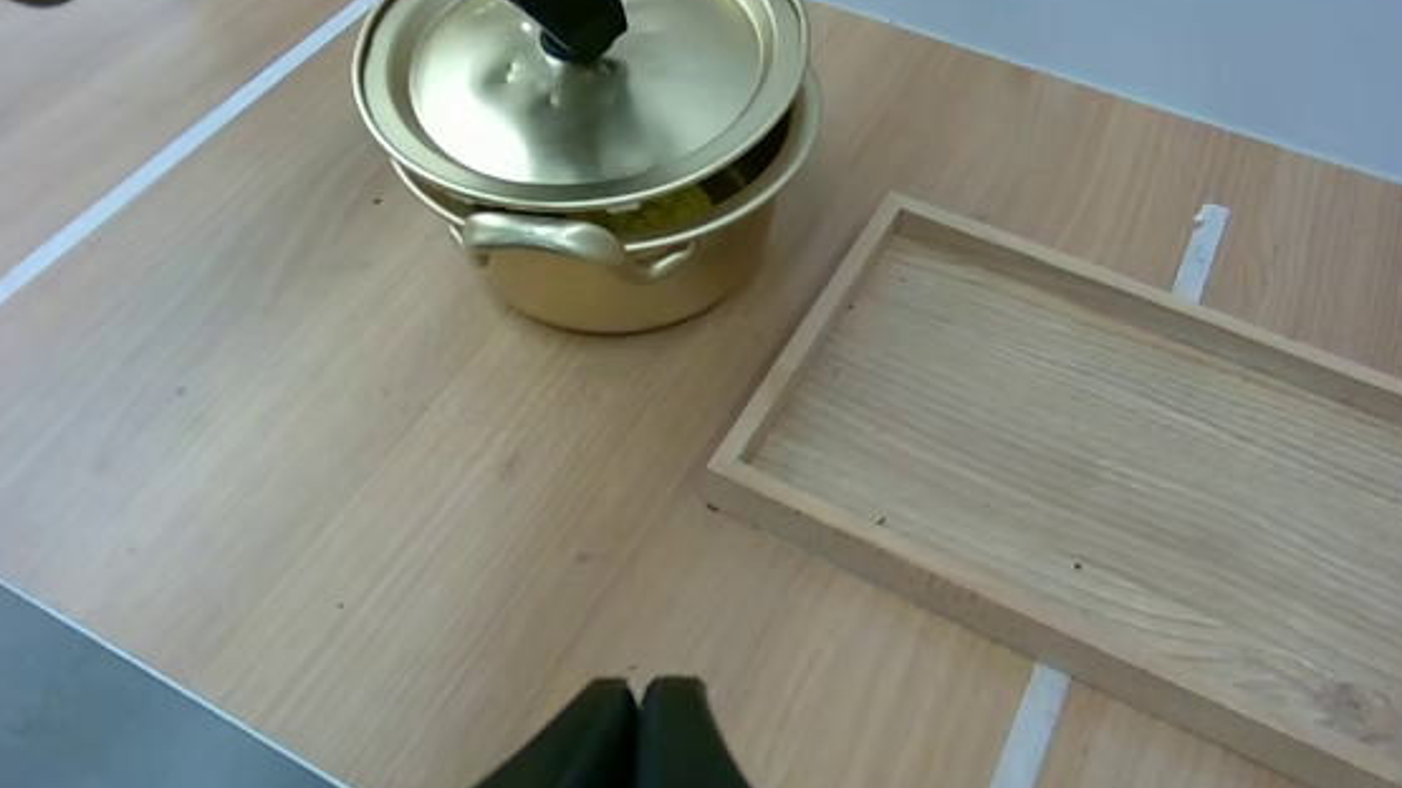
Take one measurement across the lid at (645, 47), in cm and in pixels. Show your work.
True size ≈ 16.4 cm
Endpoints: (375, 133), (797, 0)
Apparent size = √((797 − 375)² + (133 − 0)²) = 442 px
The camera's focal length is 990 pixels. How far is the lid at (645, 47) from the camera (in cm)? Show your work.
Distance = focal length × true size ÷ apparent size = 990 × 16.4 ÷ 442 = 36.7 cm
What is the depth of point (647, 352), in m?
0.40
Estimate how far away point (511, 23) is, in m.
0.37
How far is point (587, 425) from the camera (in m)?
0.38
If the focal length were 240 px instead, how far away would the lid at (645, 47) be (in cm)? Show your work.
Distance = focal length × true size ÷ apparent size = 240 × 16.4 ÷ 442 = 8.9 cm
